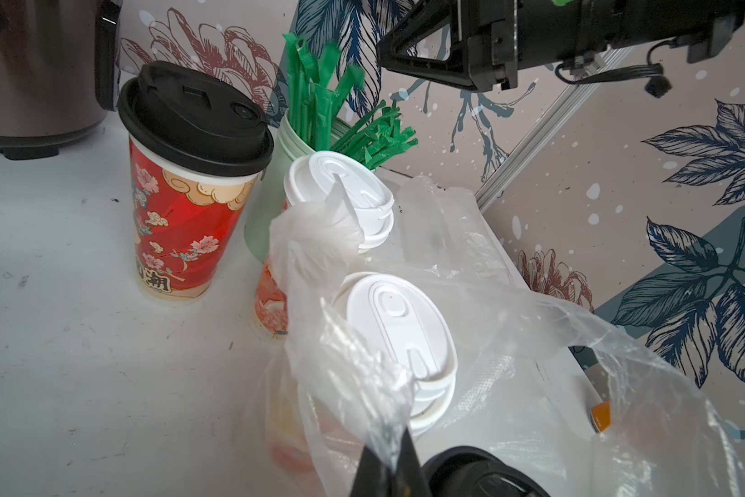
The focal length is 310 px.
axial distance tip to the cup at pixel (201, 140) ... 13 cm
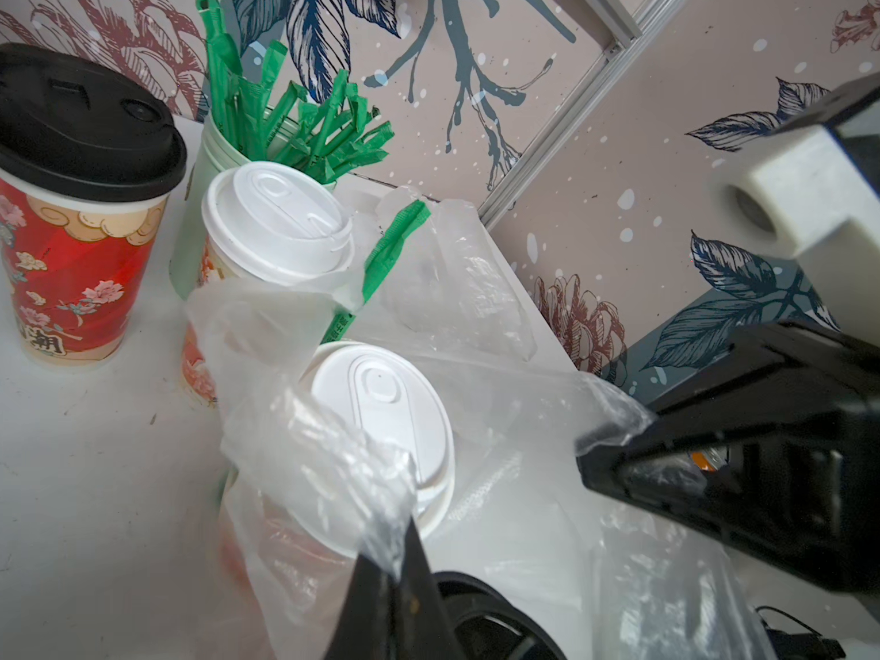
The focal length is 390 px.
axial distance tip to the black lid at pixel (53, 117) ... 12 cm
